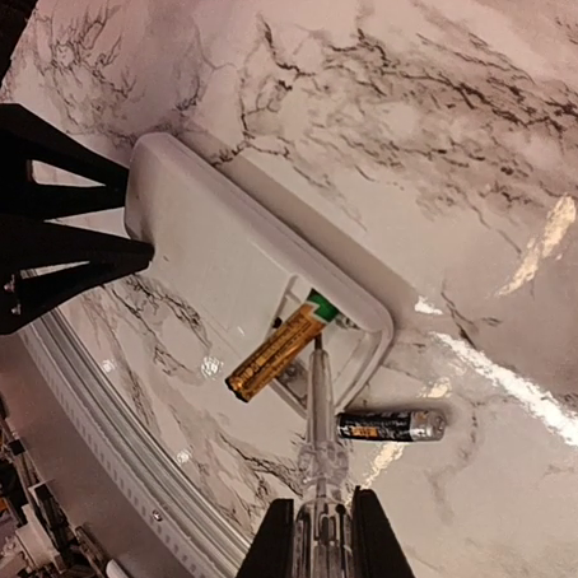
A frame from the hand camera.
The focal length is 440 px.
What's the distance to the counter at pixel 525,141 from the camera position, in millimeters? 101 millimeters, roughly.
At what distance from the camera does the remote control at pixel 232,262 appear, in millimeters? That's 152 millimeters.
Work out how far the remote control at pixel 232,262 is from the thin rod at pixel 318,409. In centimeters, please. Close to 6 centimeters.
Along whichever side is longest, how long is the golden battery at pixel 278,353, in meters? 0.04 meters.
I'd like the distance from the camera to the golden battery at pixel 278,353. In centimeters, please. Roughly 13 centimeters.
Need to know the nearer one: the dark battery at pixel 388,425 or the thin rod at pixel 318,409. I'd say the thin rod.
